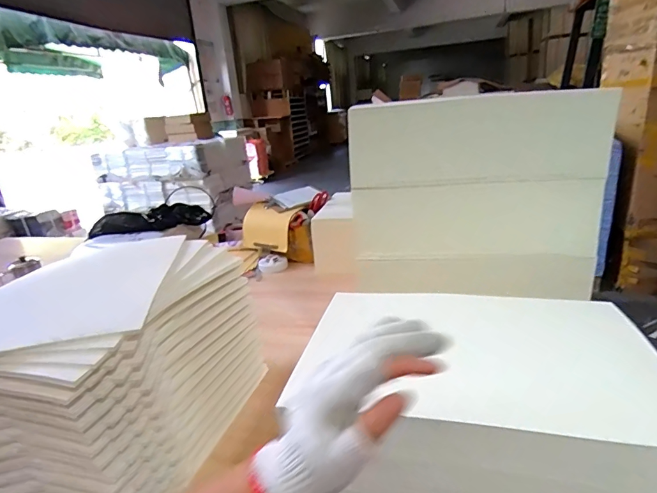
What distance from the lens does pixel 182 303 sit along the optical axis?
57.8cm

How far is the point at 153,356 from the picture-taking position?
522 millimetres

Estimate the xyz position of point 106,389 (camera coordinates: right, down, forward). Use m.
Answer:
(-0.242, 0.156, 0.451)

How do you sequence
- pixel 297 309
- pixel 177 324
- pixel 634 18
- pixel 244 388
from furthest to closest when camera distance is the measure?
pixel 634 18, pixel 297 309, pixel 244 388, pixel 177 324

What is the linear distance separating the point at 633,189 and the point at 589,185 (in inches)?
79.94

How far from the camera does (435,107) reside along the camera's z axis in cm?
58.3

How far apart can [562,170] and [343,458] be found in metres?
0.524

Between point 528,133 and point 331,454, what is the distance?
1.696 feet

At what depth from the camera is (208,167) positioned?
2778 mm

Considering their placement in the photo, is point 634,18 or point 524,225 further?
point 634,18

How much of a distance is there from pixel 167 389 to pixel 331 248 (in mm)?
719

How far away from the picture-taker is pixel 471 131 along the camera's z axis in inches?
23.58

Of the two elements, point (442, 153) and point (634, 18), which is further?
point (634, 18)

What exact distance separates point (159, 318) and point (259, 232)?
82.6cm

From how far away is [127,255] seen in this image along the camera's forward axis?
2.629ft

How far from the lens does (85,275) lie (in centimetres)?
75.7

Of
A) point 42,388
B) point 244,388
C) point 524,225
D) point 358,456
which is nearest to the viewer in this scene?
point 358,456

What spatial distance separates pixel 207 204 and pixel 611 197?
242.8 centimetres

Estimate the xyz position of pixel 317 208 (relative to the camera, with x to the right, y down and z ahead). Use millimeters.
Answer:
(-35, -121, 1310)

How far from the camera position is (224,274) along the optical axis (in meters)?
0.677

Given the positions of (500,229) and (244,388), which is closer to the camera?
(500,229)

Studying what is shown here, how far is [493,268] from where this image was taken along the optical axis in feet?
2.229

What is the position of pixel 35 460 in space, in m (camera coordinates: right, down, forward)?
(-0.347, 0.253, 0.490)
